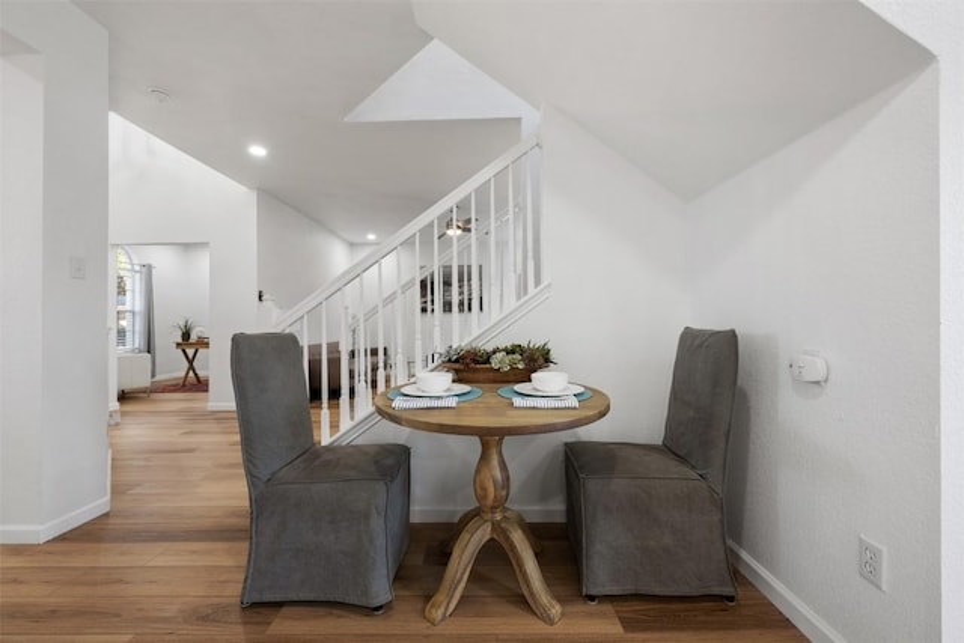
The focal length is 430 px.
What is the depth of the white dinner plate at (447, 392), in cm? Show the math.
Opposite edges: (399, 391), (471, 389)
Physical size ≈ 26.1 cm
Size in the image = √((471 − 399)² + (391 − 389)²) = 72 px
Depth = focal length × physical size / size in the image = 430 × 26.1 / 72 = 155.9 cm
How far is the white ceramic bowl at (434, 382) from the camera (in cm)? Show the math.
Opposite edges: (415, 381), (452, 381)
Physical size ≈ 13.5 cm
Size in the image = 452 − 415 = 37 px
Depth = focal length × physical size / size in the image = 430 × 13.5 / 37 = 156.9 cm
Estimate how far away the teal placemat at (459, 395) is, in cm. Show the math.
Opposite edges: (387, 395), (481, 394)
Physical size ≈ 35.2 cm
Size in the image = √((481 − 387)² + (395 − 394)²) = 94 px
Depth = focal length × physical size / size in the image = 430 × 35.2 / 94 = 161.0 cm
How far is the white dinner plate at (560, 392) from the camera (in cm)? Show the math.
Opposite edges: (513, 389), (586, 390)
Physical size ≈ 26.5 cm
Size in the image = √((586 − 513)² + (390 − 389)²) = 73 px
Depth = focal length × physical size / size in the image = 430 × 26.5 / 73 = 156.1 cm
